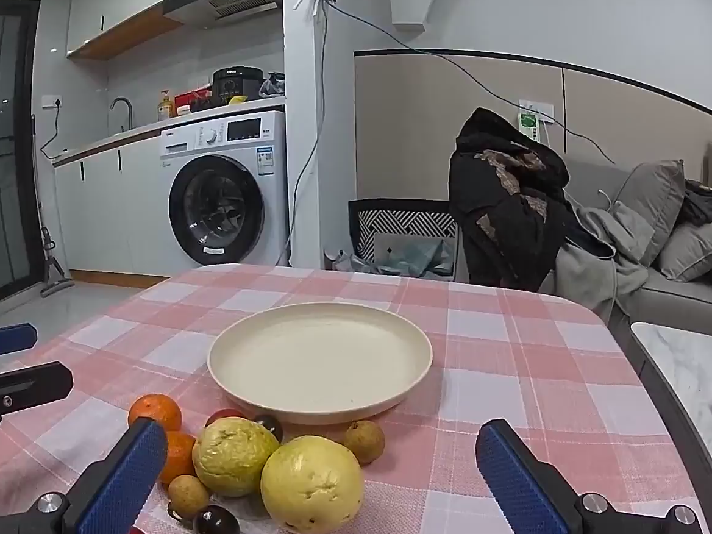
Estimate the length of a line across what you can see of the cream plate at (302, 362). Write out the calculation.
Physical size ≈ 19.0 cm
Edge pixels: (209, 368), (431, 358)
Apparent size = √((431 − 209)² + (368 − 358)²) = 222 px
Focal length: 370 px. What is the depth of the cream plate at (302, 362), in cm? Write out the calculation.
Distance from the camera = focal length × physical size / apparent size = 370 × 19.0 / 222 = 31.7 cm
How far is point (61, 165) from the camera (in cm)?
188.1
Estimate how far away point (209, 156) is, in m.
1.378
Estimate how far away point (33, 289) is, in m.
1.961
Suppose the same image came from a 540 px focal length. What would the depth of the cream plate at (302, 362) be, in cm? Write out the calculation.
Distance from the camera = focal length × physical size / apparent size = 540 × 19.0 / 222 = 46.2 cm
